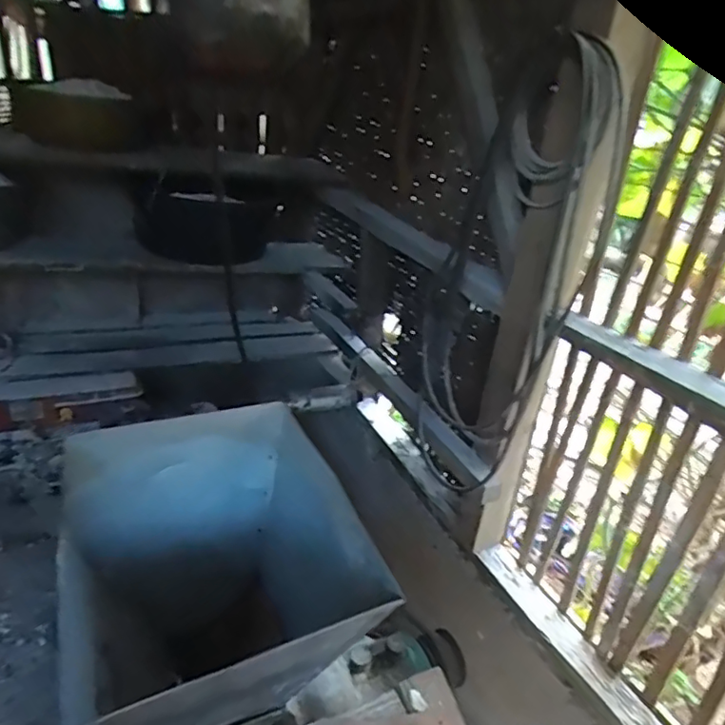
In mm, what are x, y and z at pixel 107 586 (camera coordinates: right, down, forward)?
(-237, 209, 524)

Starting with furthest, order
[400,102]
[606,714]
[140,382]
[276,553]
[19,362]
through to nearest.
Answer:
[140,382]
[19,362]
[400,102]
[606,714]
[276,553]

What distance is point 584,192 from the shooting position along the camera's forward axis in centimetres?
86.5

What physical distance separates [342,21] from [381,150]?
324mm

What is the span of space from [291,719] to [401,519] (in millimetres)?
1084

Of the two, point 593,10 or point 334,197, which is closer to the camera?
point 593,10

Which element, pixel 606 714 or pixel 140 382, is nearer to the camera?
pixel 606 714

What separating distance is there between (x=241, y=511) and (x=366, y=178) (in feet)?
3.873

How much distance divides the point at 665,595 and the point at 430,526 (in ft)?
2.096

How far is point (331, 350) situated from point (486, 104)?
41.55 inches

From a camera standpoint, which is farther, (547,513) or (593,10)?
(547,513)

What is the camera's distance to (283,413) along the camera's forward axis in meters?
0.606

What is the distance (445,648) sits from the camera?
0.766 metres

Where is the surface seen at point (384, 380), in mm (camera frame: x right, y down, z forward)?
(59, 47, 1497)

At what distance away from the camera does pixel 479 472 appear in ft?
4.104

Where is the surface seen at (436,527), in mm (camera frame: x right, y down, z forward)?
(198, 444, 1515)

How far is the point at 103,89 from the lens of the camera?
1.281m

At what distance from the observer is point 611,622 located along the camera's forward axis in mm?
1099

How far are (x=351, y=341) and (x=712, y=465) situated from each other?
1.044m

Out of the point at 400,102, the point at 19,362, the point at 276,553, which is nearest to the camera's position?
the point at 276,553

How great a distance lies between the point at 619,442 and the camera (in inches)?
39.89

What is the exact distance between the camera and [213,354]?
184.2 centimetres

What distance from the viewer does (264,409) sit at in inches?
23.60
